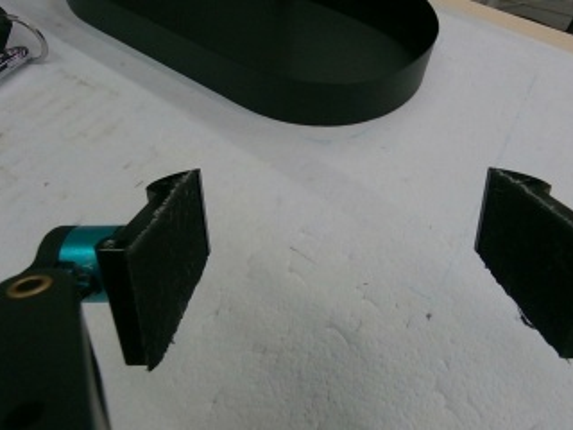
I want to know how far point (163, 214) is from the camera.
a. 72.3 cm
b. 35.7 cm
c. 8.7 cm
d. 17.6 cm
c.
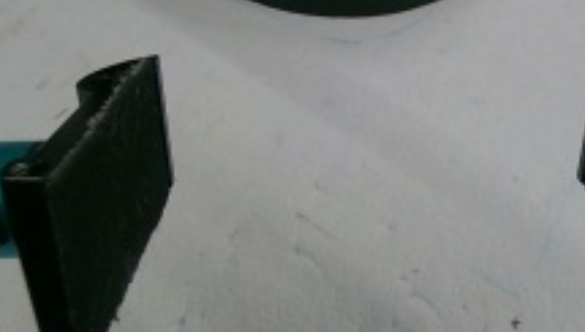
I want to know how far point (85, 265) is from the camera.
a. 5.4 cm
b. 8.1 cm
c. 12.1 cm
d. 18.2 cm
b.
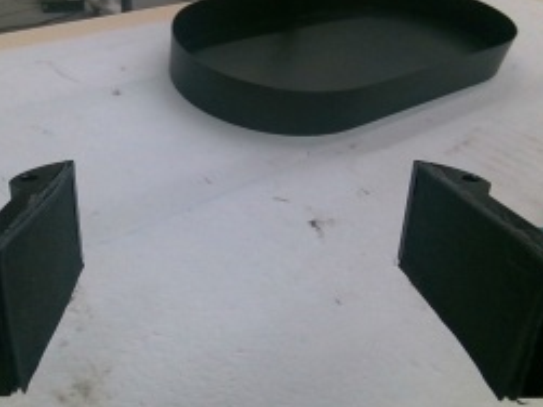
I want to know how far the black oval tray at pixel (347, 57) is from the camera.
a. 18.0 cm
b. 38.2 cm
b.
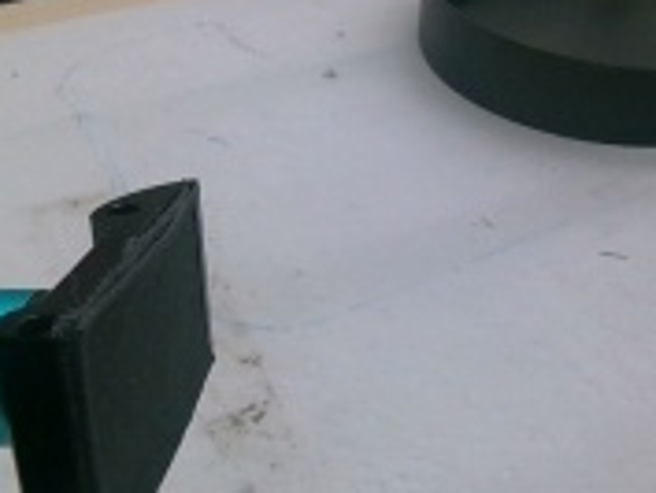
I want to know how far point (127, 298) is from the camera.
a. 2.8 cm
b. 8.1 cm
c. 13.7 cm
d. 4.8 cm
b.
